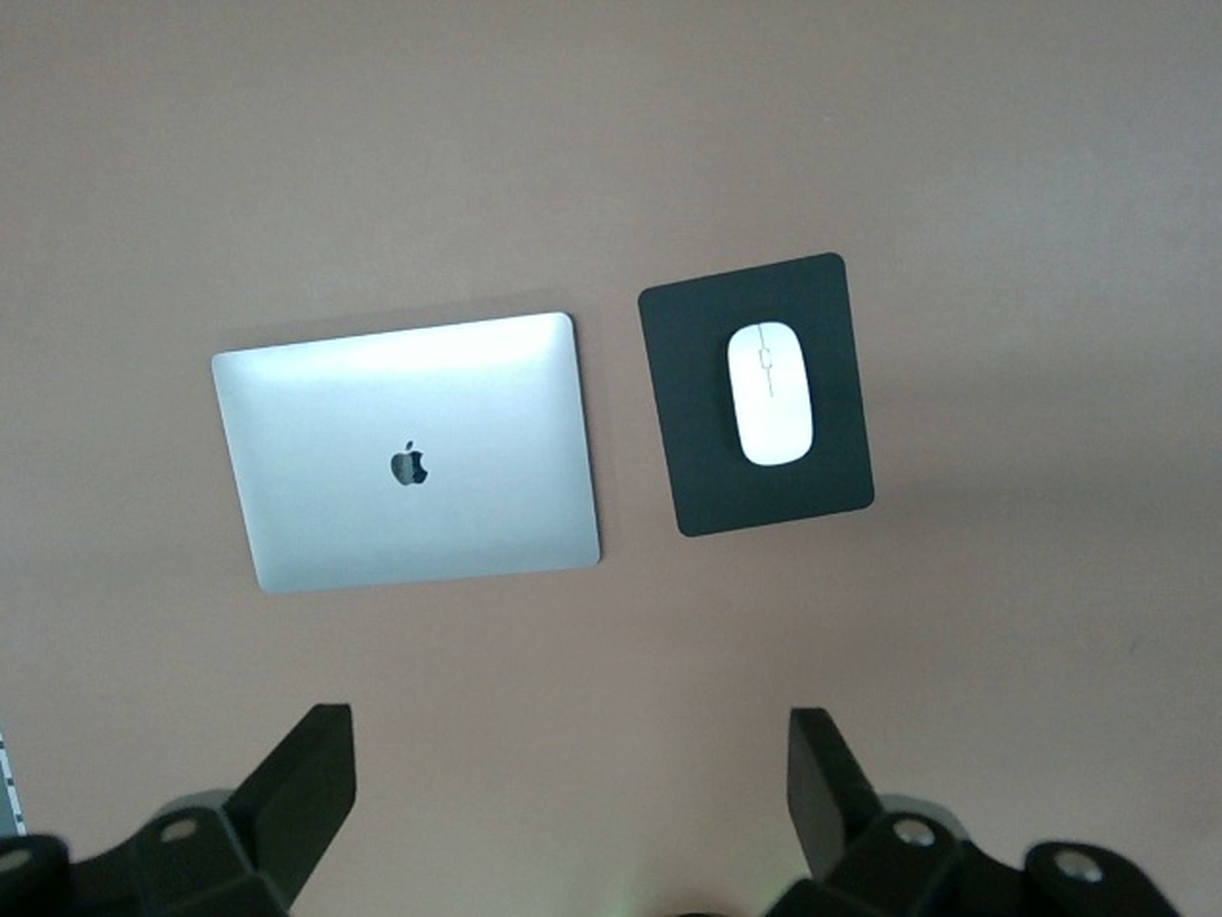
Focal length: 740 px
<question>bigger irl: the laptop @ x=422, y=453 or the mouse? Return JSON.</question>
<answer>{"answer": "laptop"}</answer>
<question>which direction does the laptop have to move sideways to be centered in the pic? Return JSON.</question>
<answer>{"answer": "right"}</answer>
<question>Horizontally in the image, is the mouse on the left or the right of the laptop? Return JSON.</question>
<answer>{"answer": "right"}</answer>
